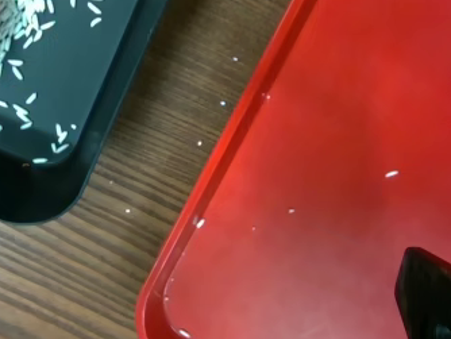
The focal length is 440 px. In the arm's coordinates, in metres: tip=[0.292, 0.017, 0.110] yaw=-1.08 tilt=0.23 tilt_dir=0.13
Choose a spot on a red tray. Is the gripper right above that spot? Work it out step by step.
Red tray: pixel (423, 130)
Spot straight below the gripper: (165, 125)
Gap right in the image ≈ 0.133 m
Gap up in the image ≈ -0.003 m
Image right, in the arm's axes = (cos(yaw), sin(yaw)) = (cos(-1.08), sin(-1.08)) = (0.471, -0.882)
Image up, in the arm's axes = (-sin(yaw), cos(yaw)) = (0.882, 0.471)
Move = gap right × image right + gap up × image up = 0.133 × (0.471, -0.882) + (-0.003) × (0.882, 0.471) = (0.060, -0.119) m
New position = tip + move = (0.292, 0.017) + (0.060, -0.119) = (0.352, -0.102) m
Distance to move = √(0.060² + (-0.119)²) = 0.133 m
Lined up (within 0.02 m)? 0.133 ≥ 0.02, so no
